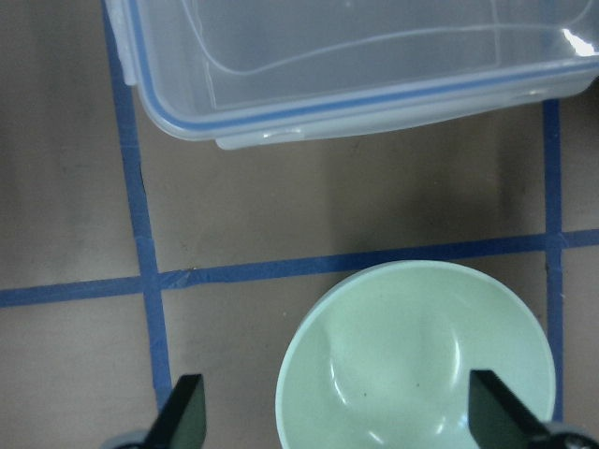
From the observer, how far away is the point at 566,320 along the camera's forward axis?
0.266m

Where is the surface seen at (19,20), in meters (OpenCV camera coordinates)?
(-0.147, -0.107, 0.225)

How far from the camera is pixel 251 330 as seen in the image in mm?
255

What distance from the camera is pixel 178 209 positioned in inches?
9.56

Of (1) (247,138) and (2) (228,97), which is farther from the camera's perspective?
(2) (228,97)

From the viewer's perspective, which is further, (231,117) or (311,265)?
(311,265)

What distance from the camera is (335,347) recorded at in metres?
0.253

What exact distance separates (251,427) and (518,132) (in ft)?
0.769

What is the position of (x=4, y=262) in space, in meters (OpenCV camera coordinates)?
(-0.165, 0.020, 0.241)

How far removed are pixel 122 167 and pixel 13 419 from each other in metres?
0.163

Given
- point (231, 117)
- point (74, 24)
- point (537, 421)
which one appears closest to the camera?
point (537, 421)

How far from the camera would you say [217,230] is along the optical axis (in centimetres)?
24.6

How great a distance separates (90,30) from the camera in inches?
8.95

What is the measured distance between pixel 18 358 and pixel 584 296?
33.8 centimetres

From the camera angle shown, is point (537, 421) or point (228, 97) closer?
point (537, 421)

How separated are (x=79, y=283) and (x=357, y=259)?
0.158 meters

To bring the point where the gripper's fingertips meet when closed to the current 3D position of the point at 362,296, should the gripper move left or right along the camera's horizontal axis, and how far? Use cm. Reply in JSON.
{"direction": "right", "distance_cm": 2.3}

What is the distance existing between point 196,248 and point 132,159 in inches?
2.35

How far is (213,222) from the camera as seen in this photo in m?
0.245

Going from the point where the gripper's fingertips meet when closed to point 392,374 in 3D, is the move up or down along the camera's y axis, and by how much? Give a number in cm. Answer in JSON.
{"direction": "down", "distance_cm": 3.1}

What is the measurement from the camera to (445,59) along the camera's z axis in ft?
0.781

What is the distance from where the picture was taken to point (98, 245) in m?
0.243

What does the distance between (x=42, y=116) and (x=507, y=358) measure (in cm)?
27.8

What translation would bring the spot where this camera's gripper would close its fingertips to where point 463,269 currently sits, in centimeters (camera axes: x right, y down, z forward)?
(6.3, -3.8, 3.9)

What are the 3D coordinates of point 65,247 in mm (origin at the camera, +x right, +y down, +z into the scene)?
(-131, 12, 242)

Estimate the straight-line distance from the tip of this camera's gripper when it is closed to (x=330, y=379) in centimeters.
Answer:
9.8

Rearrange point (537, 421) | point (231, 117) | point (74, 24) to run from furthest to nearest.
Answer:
point (74, 24) → point (231, 117) → point (537, 421)
